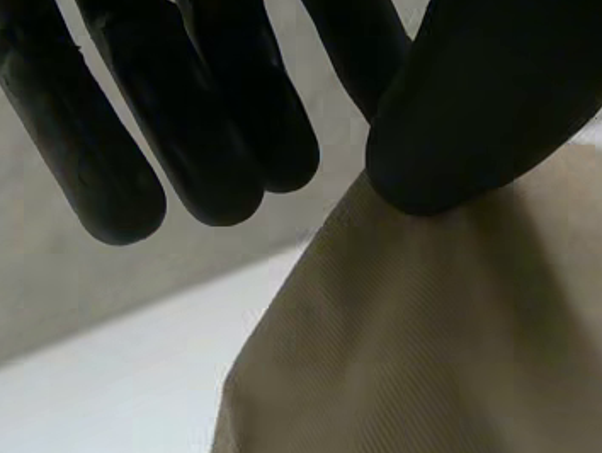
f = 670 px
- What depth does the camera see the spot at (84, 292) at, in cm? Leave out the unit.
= 71.1
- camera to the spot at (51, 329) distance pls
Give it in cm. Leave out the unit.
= 70.4
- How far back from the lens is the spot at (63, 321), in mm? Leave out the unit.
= 707
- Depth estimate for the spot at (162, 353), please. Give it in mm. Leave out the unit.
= 596
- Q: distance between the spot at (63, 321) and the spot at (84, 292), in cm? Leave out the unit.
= 3.7
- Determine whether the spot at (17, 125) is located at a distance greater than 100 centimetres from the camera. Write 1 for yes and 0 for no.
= 0
